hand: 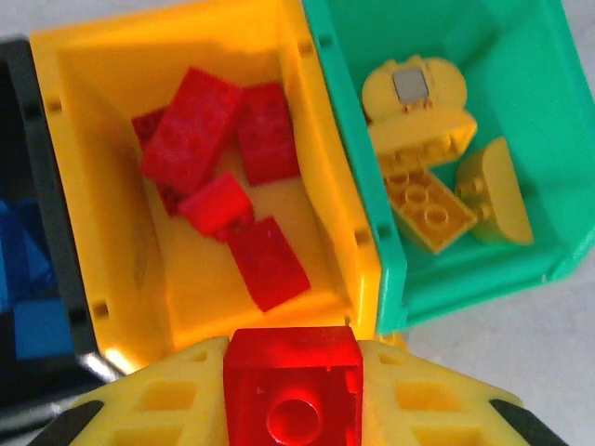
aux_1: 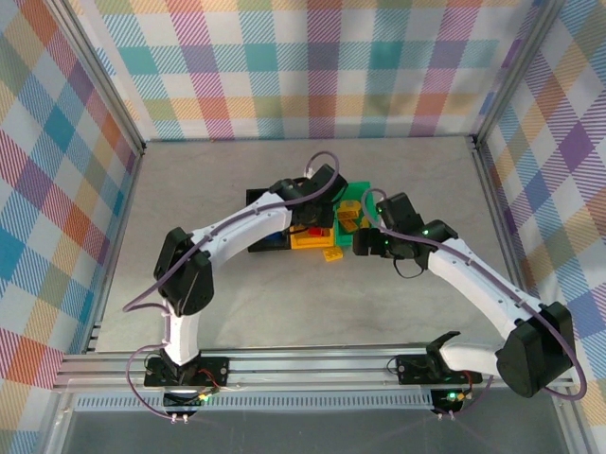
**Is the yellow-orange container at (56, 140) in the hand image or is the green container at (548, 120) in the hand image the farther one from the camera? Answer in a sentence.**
That would be the green container.

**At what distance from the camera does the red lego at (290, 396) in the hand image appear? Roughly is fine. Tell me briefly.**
About 0.07 m.

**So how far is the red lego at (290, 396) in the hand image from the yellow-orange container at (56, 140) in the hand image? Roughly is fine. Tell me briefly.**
~0.15 m

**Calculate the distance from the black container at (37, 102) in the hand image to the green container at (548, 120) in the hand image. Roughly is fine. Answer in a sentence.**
I'd say 0.24 m.

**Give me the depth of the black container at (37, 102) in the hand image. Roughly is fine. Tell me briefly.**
Maybe 0.15 m.

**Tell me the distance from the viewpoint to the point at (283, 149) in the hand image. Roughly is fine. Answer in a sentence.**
The camera is 0.21 m from the point at (283, 149) in the hand image.

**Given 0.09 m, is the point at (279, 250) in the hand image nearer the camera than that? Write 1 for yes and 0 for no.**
0

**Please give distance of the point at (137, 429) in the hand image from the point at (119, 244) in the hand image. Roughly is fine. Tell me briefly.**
About 0.12 m apart.

